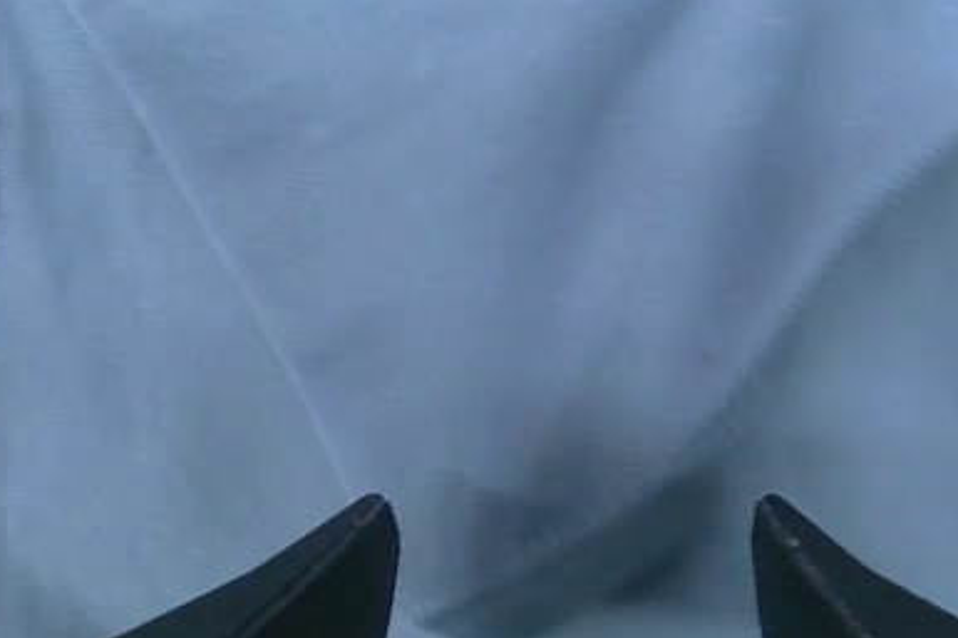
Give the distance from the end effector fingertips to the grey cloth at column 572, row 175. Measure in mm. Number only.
58

